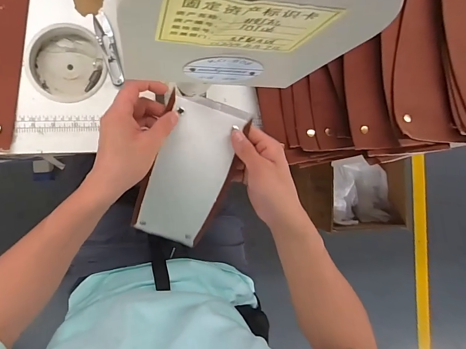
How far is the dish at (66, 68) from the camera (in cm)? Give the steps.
Edge pixels: (25, 64), (105, 64)
Actual size: about 11.5 cm
Size in the image = 105 - 25 = 80 px
Focal length: about 330 px
Depth = focal length * actual size / size in the image = 330 * 11.5 / 80 = 47.4 cm
